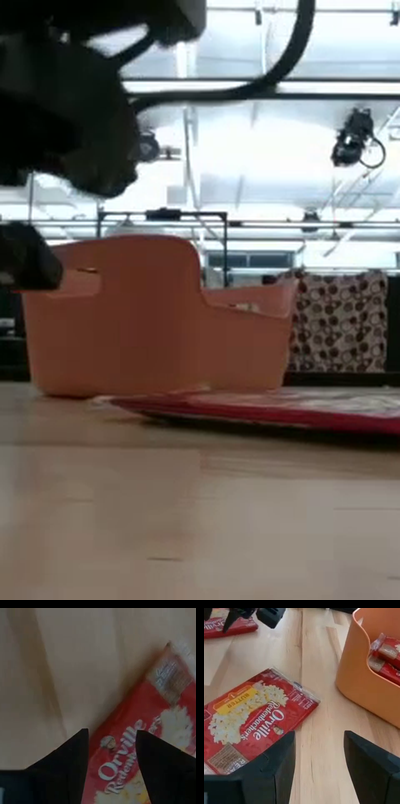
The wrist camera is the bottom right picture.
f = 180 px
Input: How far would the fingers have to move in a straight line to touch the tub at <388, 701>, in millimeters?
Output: 180 millimeters
